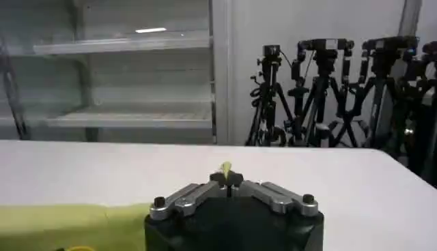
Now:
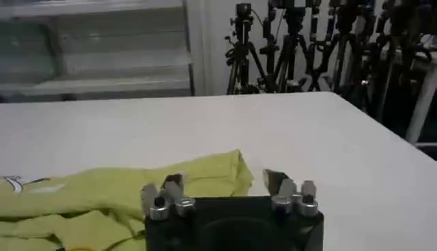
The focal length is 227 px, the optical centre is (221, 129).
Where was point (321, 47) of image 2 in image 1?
[354, 89]
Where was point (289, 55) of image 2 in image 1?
[320, 98]
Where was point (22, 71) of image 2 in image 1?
[52, 102]
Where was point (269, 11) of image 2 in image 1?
[298, 53]
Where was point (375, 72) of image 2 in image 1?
[416, 117]
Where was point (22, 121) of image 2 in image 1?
[28, 164]
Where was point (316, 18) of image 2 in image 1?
[348, 60]
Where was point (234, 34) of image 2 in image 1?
[260, 74]
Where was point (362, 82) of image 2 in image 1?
[406, 131]
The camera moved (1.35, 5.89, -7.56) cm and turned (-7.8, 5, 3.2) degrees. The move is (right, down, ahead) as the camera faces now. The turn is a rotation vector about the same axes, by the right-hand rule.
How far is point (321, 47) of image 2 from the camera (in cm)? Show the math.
In image 1: (354, 89)
Lens distortion: small
Corrected for the turn = (354, 89) rotated by (7.8, -5, -3.2) degrees = (330, 52)
Disparity in x = 330 - 321 = 9 px, too small to triangulate
Estimated depth ≈ 131.1 cm
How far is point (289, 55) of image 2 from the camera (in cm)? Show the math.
In image 1: (320, 98)
Lens distortion: small
Corrected for the turn = (320, 98) rotated by (7.8, -5, -3.2) degrees = (297, 62)
Disparity in x = 297 - 289 = 8 px, too small to triangulate
Estimated depth ≈ 119.4 cm
